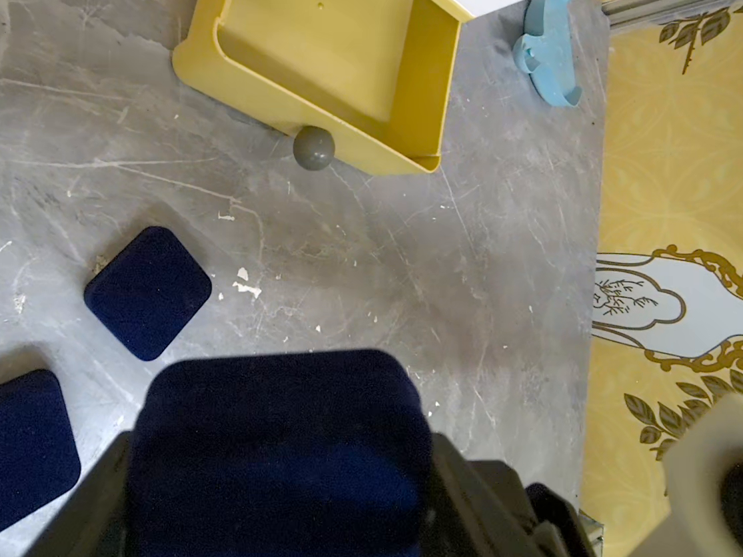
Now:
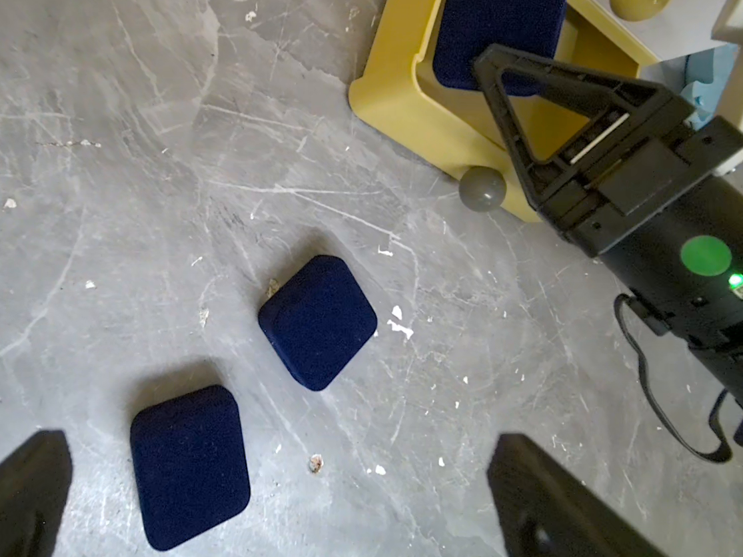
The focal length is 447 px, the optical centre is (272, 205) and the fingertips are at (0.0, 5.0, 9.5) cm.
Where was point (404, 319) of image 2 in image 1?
[251, 279]
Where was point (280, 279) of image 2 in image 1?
[107, 255]
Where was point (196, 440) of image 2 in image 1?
[8, 428]
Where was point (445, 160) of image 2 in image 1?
[281, 122]
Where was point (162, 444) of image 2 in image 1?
out of view
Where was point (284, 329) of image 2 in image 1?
[107, 305]
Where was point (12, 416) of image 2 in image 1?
out of view
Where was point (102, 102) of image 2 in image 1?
out of view
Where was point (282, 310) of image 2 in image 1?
[104, 287]
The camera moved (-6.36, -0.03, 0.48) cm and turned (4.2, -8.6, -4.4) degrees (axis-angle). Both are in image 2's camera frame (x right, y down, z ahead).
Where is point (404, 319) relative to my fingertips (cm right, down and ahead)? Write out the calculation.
Match in image 1: (251, 279)
Lens distortion: small
Without the rotation = (251, 279) rotated by (-4.2, 8.6, 4.4) degrees = (311, 314)
Disparity in x = 311 - 404 = -93 px
Pixels from centre = 311 - 272 = 39 px
Depth = (focal length * move right - pixels from centre * move ahead) / disparity = (447 * (-6.36) - 39 * 0.48) / (-93) = (-2842.92 - 18.72) / (-93) = -2861.64 / (-93) = 30.8 cm
Right of the camera ≈ 9.1 cm
Down from the camera ≈ 7.4 cm
Offset = (right, down, depth) - fingertips = (9.1, 7.4, 30.8) - (0.0, 5.0, 9.5) = (9.1, 2.4, 21.3) cm
Would the fingertips close on that exact spot? no
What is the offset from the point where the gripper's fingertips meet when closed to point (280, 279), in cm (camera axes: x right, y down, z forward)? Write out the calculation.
Match in image 1: (107, 255)
Lens distortion: small
Without the rotation = (107, 255) rotated by (-4.2, 8.6, 4.4) degrees = (174, 276)
Disparity in x = 174 - 280 = -106 px
Pixels from centre = 174 - 272 = -98 px
Depth = (focal length * move right - pixels from centre * move ahead) / disparity = (447 * (-6.36) - (-98) * 0.48) / (-106) = (-2842.92 - (-47.04)) / (-106) = -2795.88 / (-106) = 26.4 cm
Right of the camera ≈ 0.5 cm
Down from the camera ≈ 4.1 cm
Offset = (right, down, depth) - fingertips = (0.5, 4.1, 26.4) - (0.0, 5.0, 9.5) = (0.5, -0.9, 16.9) cm
Would the fingertips close on that exact spot? no
